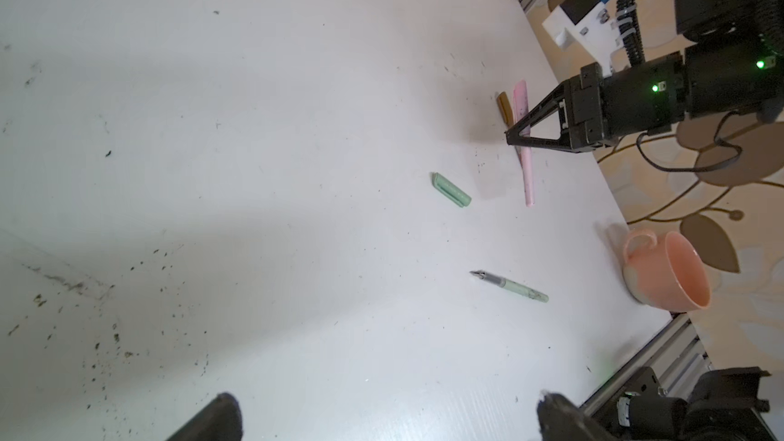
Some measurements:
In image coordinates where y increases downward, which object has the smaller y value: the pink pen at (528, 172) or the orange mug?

The pink pen.

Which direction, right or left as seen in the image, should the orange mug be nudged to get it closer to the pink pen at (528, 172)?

Left.

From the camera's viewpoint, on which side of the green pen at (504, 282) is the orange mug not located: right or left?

Left.

